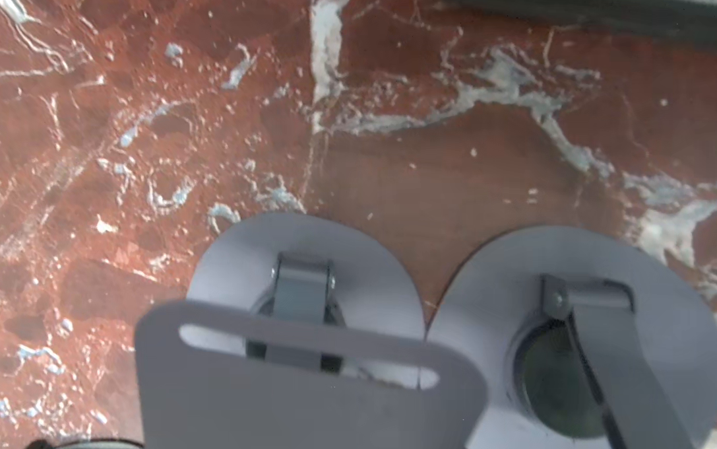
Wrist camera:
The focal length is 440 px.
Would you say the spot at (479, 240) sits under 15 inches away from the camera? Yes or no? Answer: Yes
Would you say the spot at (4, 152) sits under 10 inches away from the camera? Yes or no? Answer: Yes
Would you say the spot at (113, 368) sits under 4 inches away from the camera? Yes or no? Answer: No
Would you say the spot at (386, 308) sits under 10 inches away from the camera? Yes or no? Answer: Yes
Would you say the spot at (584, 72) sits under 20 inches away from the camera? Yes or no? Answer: Yes
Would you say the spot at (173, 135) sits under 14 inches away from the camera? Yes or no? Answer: Yes
